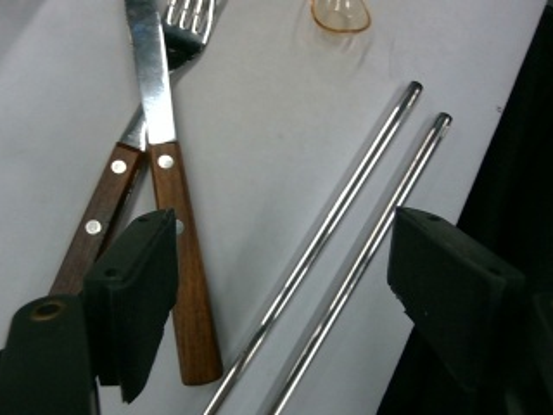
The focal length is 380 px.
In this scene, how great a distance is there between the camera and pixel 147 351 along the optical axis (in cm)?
7.7

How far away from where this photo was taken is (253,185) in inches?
6.55

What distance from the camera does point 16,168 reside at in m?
0.157

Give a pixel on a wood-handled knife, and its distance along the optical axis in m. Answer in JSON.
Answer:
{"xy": [166, 173], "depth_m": 0.153}

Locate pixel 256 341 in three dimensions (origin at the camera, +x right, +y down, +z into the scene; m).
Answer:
(-0.008, 0.055, 0.154)

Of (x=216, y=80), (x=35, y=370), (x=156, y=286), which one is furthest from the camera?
(x=216, y=80)

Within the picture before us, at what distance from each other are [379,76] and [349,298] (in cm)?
10.5

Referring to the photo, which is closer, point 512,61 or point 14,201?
point 14,201

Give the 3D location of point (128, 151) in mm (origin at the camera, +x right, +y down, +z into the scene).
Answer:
(-62, -24, 155)

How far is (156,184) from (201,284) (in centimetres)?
4.5

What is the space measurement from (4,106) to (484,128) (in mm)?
223

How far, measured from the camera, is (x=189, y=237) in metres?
0.151

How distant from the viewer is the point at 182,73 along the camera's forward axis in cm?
17.3

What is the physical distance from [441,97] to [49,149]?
183mm

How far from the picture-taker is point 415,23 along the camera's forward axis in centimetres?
19.1

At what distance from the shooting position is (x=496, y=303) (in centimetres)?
6.8

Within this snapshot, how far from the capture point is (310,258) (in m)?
0.163

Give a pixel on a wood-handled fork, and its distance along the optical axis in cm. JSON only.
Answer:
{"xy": [187, 21], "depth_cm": 17.6}

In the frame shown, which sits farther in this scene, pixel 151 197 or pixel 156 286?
pixel 151 197
